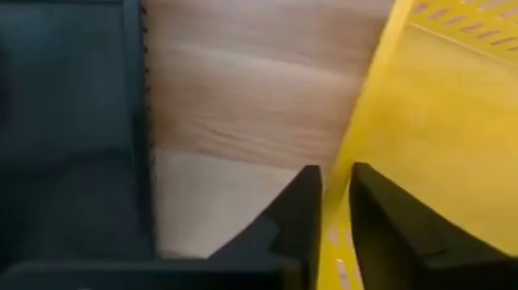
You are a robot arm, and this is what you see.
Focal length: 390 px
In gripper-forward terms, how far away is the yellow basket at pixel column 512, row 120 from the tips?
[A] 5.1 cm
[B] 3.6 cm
A
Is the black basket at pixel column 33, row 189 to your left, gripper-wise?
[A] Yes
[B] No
A
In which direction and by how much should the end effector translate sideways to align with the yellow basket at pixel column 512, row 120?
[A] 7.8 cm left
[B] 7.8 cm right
B
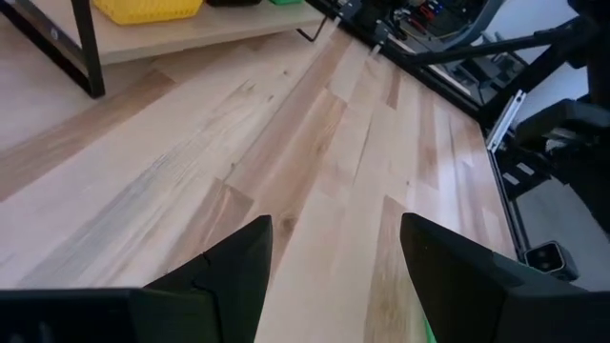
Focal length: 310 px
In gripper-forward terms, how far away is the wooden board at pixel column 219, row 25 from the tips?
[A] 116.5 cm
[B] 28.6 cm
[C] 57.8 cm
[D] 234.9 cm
B
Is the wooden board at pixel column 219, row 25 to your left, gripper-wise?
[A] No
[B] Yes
B
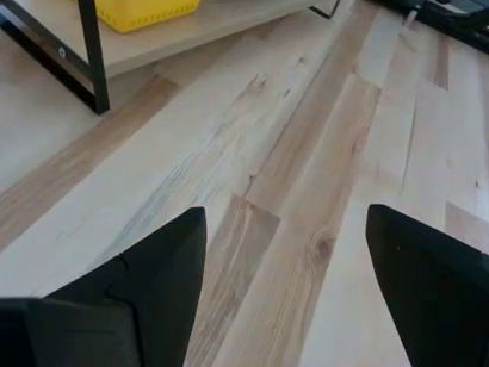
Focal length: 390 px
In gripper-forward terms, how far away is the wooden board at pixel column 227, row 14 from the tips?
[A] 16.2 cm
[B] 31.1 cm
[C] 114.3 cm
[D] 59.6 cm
B
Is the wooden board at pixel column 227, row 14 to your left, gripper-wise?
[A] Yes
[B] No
A
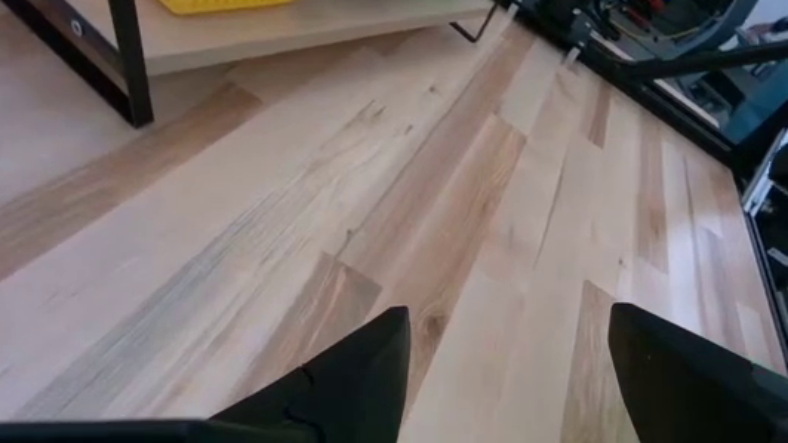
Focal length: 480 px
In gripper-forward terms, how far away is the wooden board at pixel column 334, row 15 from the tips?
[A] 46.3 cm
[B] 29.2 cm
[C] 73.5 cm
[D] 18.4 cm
B
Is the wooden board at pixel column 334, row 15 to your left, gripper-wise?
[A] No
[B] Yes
B
